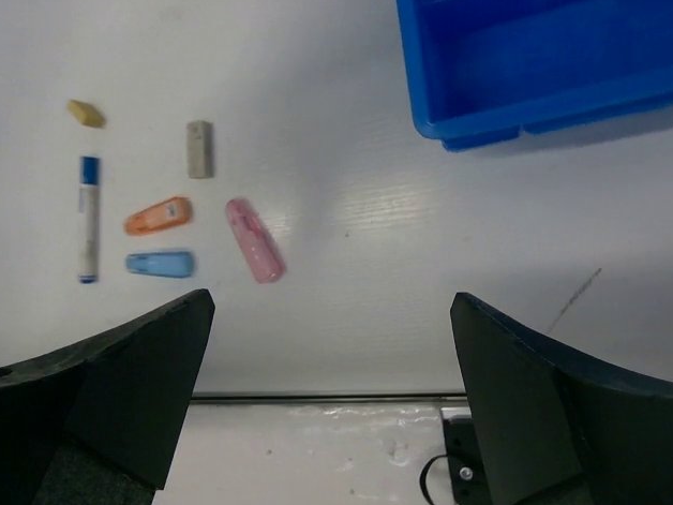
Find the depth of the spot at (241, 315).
41.4 cm
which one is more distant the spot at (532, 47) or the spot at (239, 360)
The spot at (239, 360)
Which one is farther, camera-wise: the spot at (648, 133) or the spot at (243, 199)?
The spot at (243, 199)
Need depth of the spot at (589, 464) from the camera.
6.5 cm
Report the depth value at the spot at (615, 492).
6.3 cm
